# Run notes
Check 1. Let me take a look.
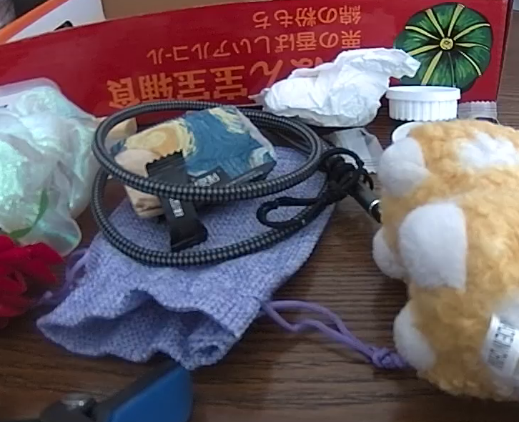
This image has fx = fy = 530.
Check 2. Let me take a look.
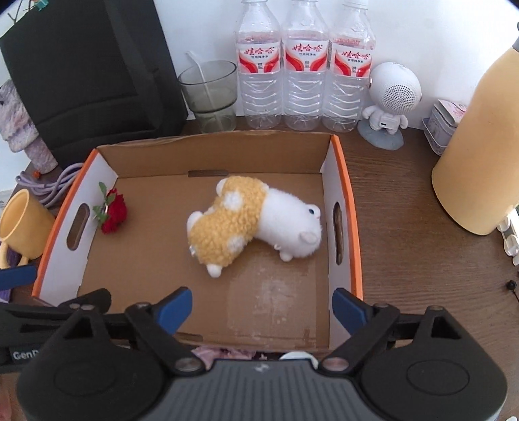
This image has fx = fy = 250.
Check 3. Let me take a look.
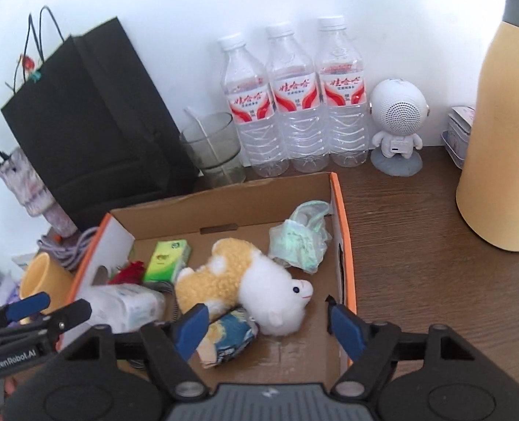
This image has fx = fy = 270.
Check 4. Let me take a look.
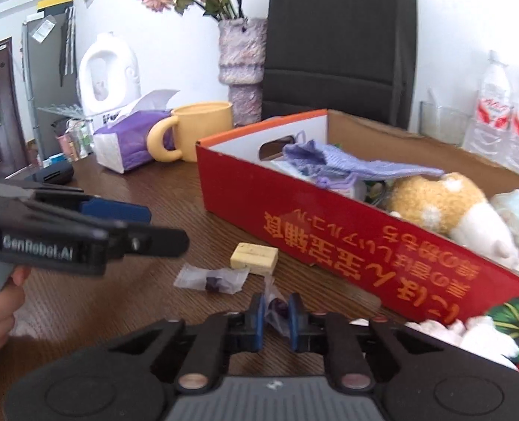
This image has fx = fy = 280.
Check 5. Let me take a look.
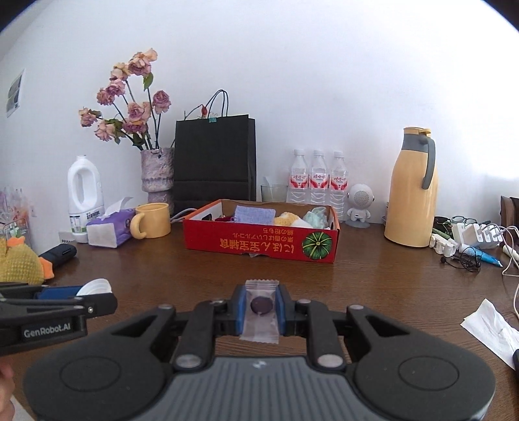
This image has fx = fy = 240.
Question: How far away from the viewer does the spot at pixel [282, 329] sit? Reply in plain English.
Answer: 9.4 cm or so.

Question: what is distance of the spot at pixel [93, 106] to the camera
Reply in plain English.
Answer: 81.8 cm from the camera.

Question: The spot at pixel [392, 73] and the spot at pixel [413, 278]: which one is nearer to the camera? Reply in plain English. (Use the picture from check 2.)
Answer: It's the spot at pixel [413, 278].

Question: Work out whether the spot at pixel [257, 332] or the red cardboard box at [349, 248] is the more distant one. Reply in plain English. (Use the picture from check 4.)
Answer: The red cardboard box at [349, 248] is deeper.

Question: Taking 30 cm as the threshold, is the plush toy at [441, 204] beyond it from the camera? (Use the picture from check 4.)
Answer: No

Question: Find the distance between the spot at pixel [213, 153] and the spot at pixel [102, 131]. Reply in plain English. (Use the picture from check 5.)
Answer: ~38.2 cm

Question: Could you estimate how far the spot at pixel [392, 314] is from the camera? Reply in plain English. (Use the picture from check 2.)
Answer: That's 7.7 cm.

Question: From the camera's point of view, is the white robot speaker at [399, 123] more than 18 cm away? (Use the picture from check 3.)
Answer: Yes

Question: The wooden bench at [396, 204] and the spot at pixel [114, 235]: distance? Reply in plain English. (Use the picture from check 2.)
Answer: Approximately 38.0 cm.

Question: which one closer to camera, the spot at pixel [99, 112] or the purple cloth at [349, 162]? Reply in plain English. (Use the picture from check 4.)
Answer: The purple cloth at [349, 162] is in front.

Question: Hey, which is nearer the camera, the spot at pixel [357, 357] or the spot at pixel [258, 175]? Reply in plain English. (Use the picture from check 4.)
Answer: That would be the spot at pixel [357, 357].

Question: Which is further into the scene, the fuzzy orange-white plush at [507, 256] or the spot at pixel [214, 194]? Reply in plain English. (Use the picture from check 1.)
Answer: I think the spot at pixel [214, 194].

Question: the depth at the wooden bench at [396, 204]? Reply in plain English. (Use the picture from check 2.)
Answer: Roughly 29.9 cm from the viewpoint.

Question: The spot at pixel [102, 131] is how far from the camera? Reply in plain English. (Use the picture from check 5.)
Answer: I'd estimate 59.6 cm.

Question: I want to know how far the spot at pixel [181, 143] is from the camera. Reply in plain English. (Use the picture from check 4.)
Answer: 39.5 cm from the camera.

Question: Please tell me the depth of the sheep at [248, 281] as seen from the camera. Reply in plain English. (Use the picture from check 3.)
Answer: I'd say 25.2 cm.

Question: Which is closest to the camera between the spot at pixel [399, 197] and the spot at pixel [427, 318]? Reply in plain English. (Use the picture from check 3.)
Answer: The spot at pixel [427, 318] is closer to the camera.

